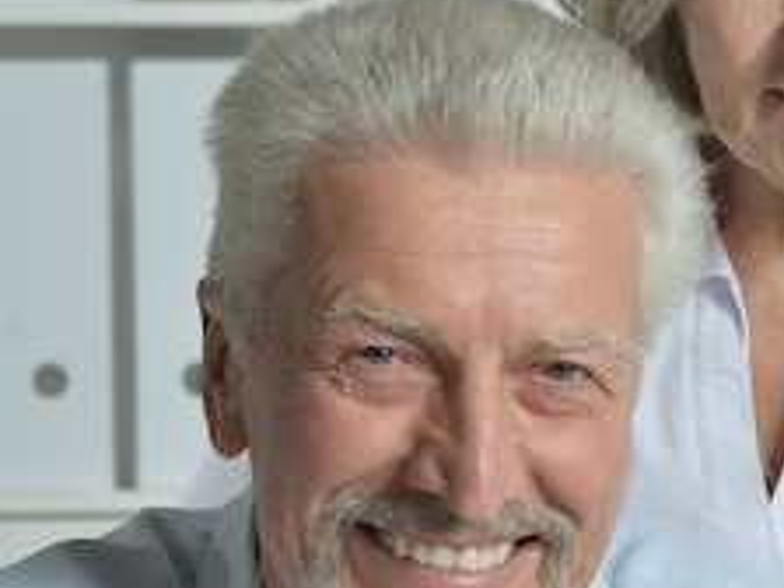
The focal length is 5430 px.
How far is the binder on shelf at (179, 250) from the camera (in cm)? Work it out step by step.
Edge pixels: (179, 58), (179, 498)
Physical size ~ 27.4 cm
Size in pixels = 498 - 58 = 440 px
Distance = focal length * physical size / size in pixels = 5430 * 27.4 / 440 = 338.1 cm
